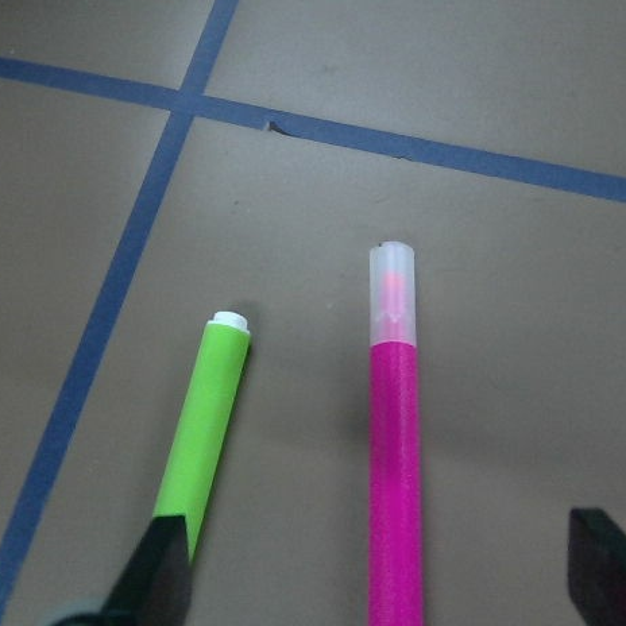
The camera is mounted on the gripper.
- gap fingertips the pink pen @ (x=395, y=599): 34 mm
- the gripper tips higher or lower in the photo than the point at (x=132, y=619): higher
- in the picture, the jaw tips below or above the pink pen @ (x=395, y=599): above
